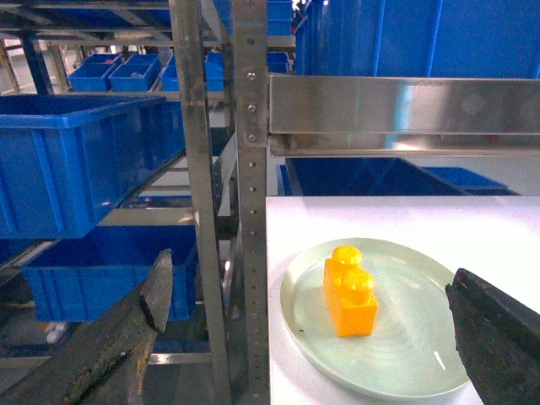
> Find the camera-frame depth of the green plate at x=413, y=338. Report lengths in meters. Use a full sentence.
From where the picture was taken, the green plate at x=413, y=338 is about 0.292 m away.
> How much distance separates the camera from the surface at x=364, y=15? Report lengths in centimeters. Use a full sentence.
Along the camera's viewing axis, the surface at x=364, y=15 is 38.5 cm out.
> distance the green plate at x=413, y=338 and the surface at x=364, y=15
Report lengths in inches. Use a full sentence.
The green plate at x=413, y=338 and the surface at x=364, y=15 are 13.7 in apart.
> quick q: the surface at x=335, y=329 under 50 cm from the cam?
Yes.
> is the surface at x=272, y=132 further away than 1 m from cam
No.
